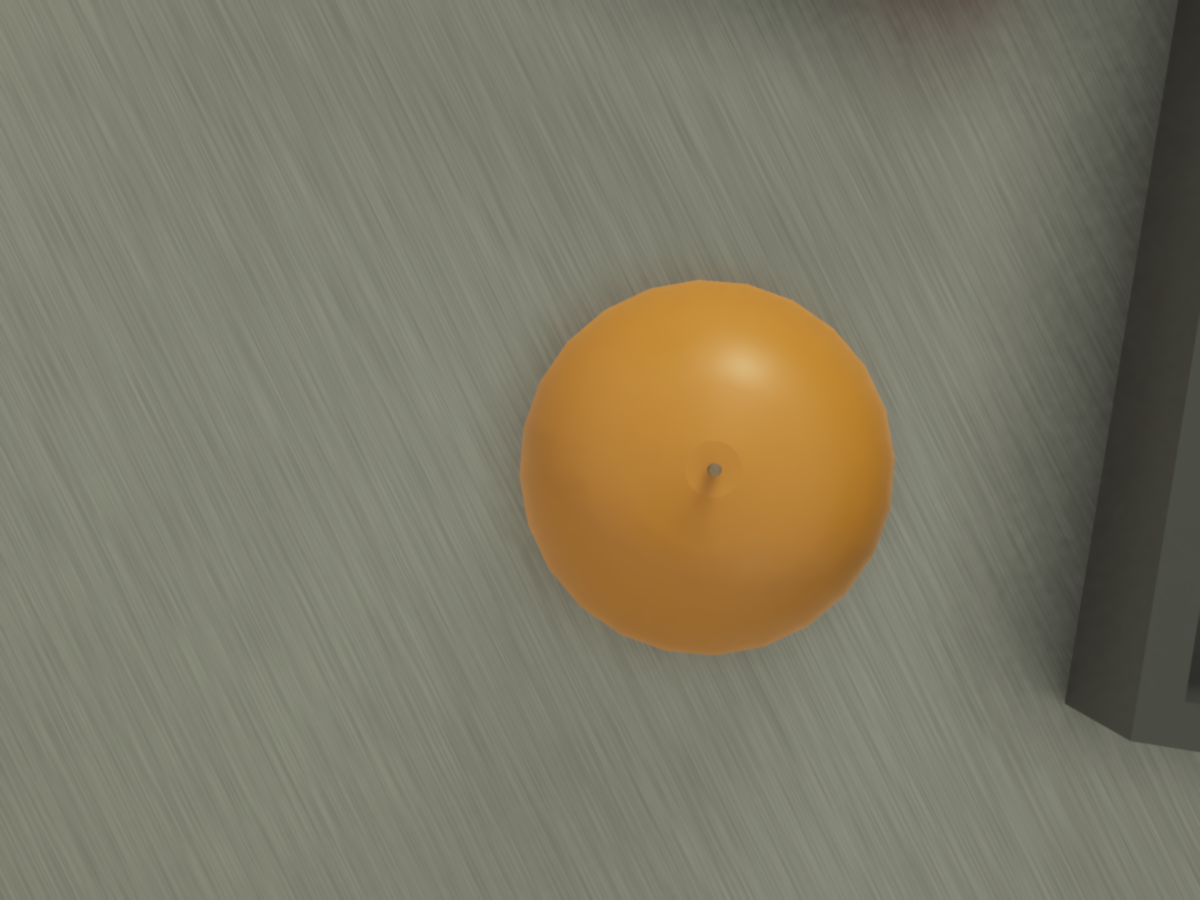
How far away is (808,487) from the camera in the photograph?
0.54 metres

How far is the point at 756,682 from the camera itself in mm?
604

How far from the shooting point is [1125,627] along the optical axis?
0.55 metres

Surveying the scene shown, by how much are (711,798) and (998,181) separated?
154 mm

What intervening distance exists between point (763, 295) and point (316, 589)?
0.414 feet

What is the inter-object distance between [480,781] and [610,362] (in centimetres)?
11.5

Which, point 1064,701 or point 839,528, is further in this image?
point 1064,701

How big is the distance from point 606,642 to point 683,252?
9.0cm

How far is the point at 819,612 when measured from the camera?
1.832 ft

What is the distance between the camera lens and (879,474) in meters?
0.55

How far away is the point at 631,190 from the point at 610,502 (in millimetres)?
97

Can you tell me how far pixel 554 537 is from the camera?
0.55 m

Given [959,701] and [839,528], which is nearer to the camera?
[839,528]

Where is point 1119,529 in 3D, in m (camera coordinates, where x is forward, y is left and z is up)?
(0.573, -0.111, -0.017)

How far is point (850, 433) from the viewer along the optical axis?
1.776 feet

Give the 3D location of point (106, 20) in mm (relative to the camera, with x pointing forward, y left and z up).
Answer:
(603, 111, 97)

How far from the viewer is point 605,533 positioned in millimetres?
538

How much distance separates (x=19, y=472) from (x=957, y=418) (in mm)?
212

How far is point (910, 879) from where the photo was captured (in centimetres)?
60.4

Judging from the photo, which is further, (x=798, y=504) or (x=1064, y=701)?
(x=1064, y=701)

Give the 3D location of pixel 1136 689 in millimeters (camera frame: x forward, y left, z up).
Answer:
(531, -106, -48)
